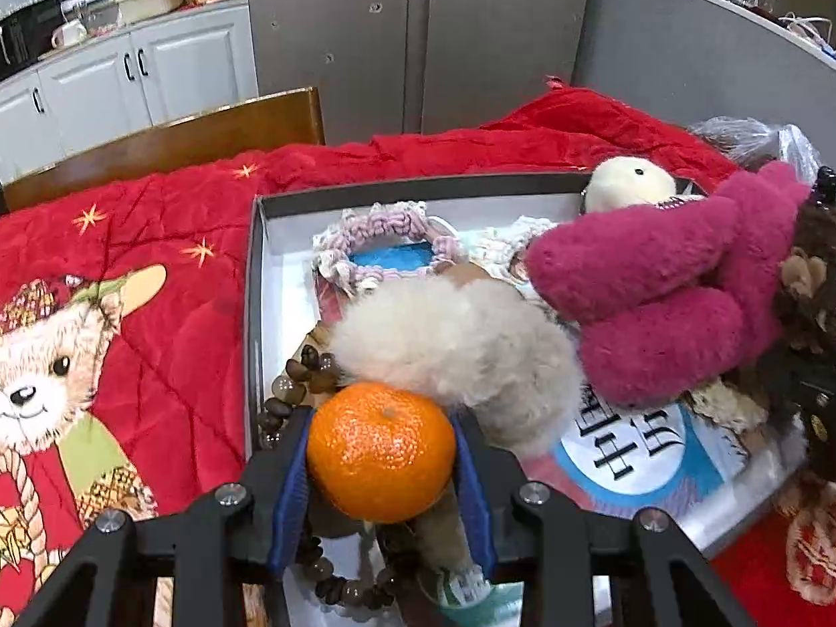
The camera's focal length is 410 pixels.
<question>Counting pixel columns from the left edge, does the mandarin at column 380, row 451 sit in a lower-numbered column than the pink plush toy?
A. no B. yes</question>
<answer>B. yes</answer>
<question>Turn the picture a quarter turn counterclockwise: would the mandarin at column 380, row 451 be below or above the pink plush toy?
A. above B. below</question>
<answer>B. below</answer>
<question>If you rotated this photo by 180 degrees, would the pink plush toy be the higher of the two, compared with the mandarin at column 380, row 451?
A. no B. yes</question>
<answer>A. no</answer>
